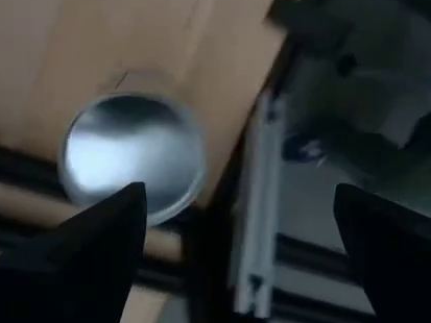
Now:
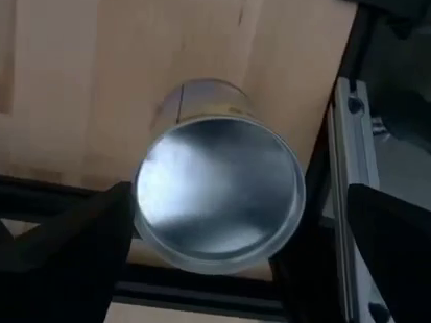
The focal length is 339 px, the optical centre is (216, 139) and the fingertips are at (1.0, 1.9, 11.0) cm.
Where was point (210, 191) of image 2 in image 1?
[129, 162]
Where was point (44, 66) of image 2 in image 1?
out of view
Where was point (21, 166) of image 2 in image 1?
out of view
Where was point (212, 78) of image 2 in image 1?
[155, 69]
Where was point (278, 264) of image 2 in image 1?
[186, 244]
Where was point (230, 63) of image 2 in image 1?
[172, 59]
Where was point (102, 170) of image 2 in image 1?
[42, 136]
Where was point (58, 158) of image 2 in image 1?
out of view
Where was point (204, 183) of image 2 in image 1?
[125, 154]
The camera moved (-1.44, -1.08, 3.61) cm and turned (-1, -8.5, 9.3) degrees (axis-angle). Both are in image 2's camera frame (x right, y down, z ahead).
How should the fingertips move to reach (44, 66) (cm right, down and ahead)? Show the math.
Match in image 1: out of view, so can't triangulate
Estimated depth ≈ 21.9 cm
Right of the camera = (x - centre x) · depth / focal length = (44 - 216) · 21.9 / 339 = -11.1 cm
Down from the camera = (y - centre y) · depth / focal length = (66 - 139) · 21.9 / 339 = -4.7 cm
Offset = (right, down, depth) - fingertips = (-11.1, -4.7, 21.9) - (1.0, 1.9, 11.0) = (-12.1, -6.6, 10.9) cm
Between the fingers? no
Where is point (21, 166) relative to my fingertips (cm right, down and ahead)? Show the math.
Match in image 1: out of view, so can't triangulate
Estimated depth ≈ 23.8 cm
Right of the camera ≈ -13.9 cm
Down from the camera ≈ 1.9 cm
Offset = (right, down, depth) - fingertips = (-13.9, 1.9, 23.8) - (1.0, 1.9, 11.0) = (-14.9, 0.0, 12.8) cm
Between the fingers? no
